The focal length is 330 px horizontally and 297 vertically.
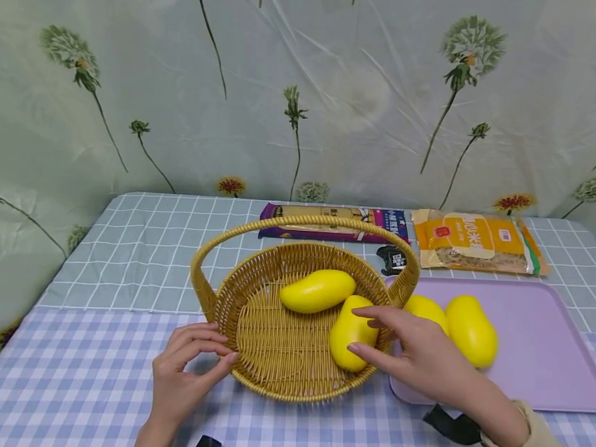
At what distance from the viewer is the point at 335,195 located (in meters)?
0.726

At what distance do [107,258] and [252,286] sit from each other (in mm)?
280

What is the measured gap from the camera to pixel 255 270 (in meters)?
0.541

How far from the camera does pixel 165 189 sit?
773mm

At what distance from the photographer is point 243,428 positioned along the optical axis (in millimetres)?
425

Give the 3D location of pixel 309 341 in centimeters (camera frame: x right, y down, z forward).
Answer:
(1.7, 20.0, 49.4)

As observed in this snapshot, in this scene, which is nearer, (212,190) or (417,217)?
(417,217)

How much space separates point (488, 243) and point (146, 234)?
64.7cm

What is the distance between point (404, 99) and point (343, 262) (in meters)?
0.317

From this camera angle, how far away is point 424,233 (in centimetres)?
62.3

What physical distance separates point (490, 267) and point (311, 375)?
386 mm

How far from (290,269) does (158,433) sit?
0.298 metres

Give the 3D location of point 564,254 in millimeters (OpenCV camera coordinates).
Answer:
(510, 65, 597)

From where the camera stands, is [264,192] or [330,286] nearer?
[330,286]

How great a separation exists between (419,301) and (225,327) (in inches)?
11.76

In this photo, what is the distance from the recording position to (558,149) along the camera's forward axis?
0.535m

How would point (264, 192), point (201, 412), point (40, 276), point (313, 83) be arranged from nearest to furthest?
point (201, 412)
point (313, 83)
point (40, 276)
point (264, 192)

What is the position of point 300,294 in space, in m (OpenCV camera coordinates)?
(0.004, 0.123, 0.506)

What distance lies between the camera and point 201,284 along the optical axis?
37.9cm

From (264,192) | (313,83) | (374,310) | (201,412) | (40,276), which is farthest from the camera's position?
(264,192)

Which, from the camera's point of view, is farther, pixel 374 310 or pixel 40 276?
pixel 40 276

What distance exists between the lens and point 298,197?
28.44 inches

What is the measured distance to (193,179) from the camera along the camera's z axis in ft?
2.488
